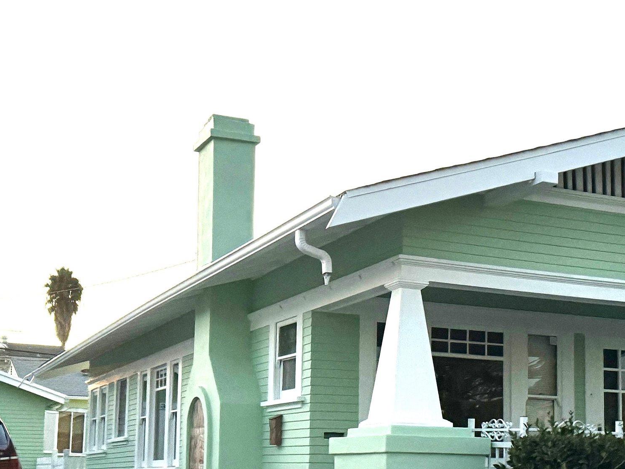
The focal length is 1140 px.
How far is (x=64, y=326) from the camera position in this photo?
198 ft

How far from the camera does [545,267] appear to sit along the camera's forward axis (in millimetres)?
10896

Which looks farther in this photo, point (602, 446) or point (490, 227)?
point (490, 227)

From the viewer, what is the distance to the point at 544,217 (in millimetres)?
11006

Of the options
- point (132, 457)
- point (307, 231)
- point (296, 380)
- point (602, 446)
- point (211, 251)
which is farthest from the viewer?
point (132, 457)

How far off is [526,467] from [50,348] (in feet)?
170

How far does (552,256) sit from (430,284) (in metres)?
1.38

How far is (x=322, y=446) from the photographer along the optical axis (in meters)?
12.0

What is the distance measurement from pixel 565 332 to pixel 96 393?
12.4 metres

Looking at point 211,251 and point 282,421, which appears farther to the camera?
point 211,251

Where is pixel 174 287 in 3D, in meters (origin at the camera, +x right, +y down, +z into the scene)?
(-1.63, 0.63, 13.84)

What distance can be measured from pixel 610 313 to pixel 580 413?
4.03 ft

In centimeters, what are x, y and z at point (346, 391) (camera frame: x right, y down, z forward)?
(37, 168, 1222)

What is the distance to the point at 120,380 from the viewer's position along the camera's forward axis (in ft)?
67.8

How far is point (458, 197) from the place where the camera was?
10.4m

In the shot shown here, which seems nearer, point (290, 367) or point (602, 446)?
point (602, 446)

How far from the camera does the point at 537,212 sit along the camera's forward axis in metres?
11.0

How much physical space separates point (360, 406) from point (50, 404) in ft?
52.3

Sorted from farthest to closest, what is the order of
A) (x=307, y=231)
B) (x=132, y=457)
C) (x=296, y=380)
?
(x=132, y=457) > (x=296, y=380) > (x=307, y=231)

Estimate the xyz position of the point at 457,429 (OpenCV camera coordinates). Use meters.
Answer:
(1.23, 1.66, 9.66)

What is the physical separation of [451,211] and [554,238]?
1.20m

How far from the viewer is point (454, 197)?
1009 centimetres

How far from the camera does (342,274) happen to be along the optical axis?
11382mm
